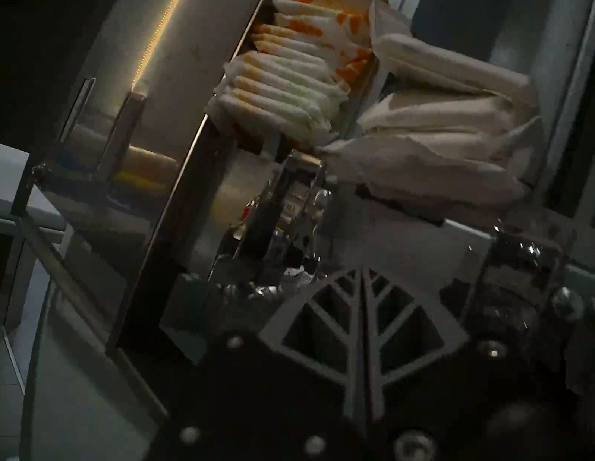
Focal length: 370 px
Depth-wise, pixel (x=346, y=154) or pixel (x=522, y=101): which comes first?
pixel (x=522, y=101)
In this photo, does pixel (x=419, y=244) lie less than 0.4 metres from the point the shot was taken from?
yes
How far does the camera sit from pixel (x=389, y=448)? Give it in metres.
0.055 metres
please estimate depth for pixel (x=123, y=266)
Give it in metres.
0.327 metres
